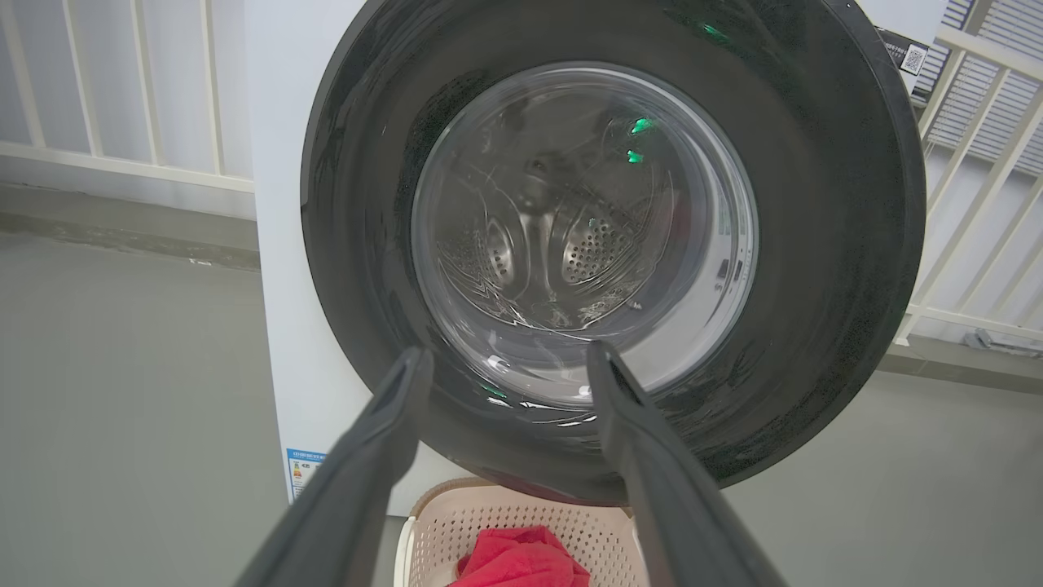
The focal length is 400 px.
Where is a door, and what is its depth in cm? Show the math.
Location: (816, 244)
Edge pixels: (306, 252), (920, 252)
Span in pixels = 920 − 306 = 614 px
True span ≈ 43.9 cm
Depth = focal length × true span ÷ span in pixels = 400 × 43.9 ÷ 614 = 28.6 cm
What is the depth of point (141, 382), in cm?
60.0
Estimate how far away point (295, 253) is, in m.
0.36
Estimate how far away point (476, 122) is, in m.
0.33
